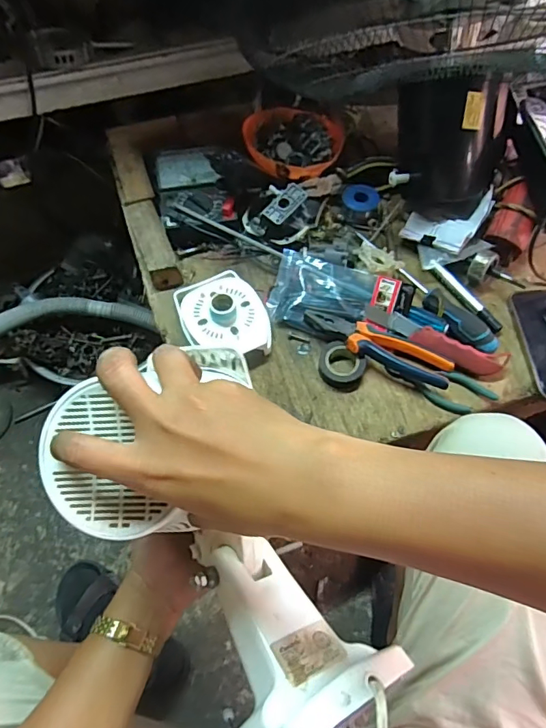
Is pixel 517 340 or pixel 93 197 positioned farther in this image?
pixel 93 197

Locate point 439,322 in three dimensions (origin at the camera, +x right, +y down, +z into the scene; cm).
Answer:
(21.3, -5.2, 60.3)

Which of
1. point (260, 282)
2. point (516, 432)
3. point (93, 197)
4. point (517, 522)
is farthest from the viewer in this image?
point (93, 197)

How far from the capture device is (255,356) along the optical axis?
1.975 feet

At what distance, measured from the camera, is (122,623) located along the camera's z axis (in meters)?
0.373

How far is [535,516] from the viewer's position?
17.8cm

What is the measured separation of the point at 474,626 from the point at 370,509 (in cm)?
27.8

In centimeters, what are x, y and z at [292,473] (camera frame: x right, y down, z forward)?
(1.0, 5.1, 22.0)

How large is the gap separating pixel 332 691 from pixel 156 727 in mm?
251

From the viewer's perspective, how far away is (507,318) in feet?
2.063

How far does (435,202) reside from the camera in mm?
678

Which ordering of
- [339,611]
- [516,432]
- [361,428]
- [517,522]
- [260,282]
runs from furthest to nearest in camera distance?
[339,611]
[260,282]
[361,428]
[516,432]
[517,522]

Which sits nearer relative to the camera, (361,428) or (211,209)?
(361,428)

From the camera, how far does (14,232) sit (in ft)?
2.970

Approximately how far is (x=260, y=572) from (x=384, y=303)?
378 millimetres

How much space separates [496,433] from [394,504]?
0.922 ft

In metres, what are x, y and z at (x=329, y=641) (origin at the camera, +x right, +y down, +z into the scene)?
(0.040, 0.193, 0.320)

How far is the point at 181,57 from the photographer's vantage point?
0.775 meters

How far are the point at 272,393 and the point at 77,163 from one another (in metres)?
0.592

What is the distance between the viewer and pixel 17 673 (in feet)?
1.260

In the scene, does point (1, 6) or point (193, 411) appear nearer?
point (193, 411)

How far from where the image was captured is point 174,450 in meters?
0.248

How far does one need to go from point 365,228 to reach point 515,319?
0.814ft
